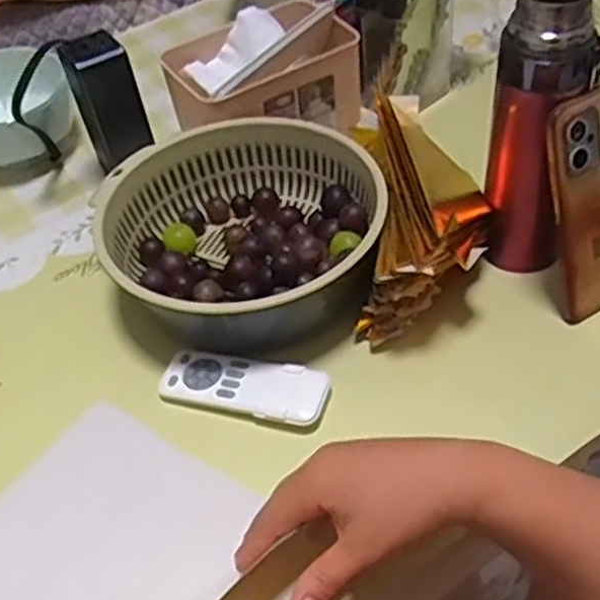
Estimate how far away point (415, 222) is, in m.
0.539
